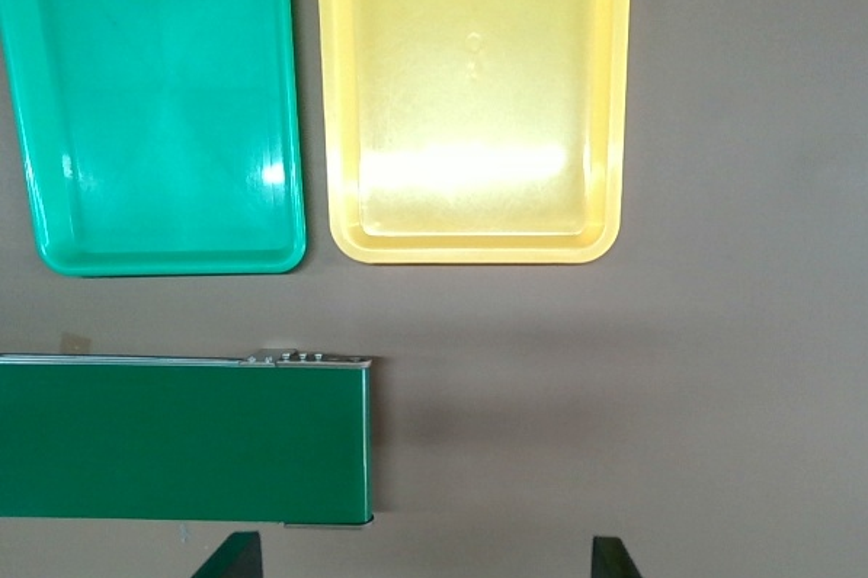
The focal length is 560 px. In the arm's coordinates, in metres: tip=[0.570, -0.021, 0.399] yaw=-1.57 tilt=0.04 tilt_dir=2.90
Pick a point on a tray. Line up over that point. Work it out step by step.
Tray: pixel (473, 106)
Where the gripper would land: (458, 341)
Offset right in the image ~ 0.017 m
Offset up in the image ~ 0.220 m
Image right, in the arm's axes = (cos(yaw), sin(yaw)) = (cos(-1.57), sin(-1.57)) = (0.001, -1.000)
Image up, in the arm's axes = (-sin(yaw), cos(yaw)) = (1.000, 0.001)
Move = offset right * image right + offset up * image up = 0.017 * (0.001, -1.000) + 0.220 * (1.000, 0.001) = (0.220, -0.017) m
New position = tip + move = (0.570, -0.021) + (0.220, -0.017) = (0.790, -0.038) m
Length of the move = sqrt(0.220**2 + (-0.017)**2) = 0.221 m
Lined up before moving (within 0.02 m)? 0.221 >= 0.02, so no
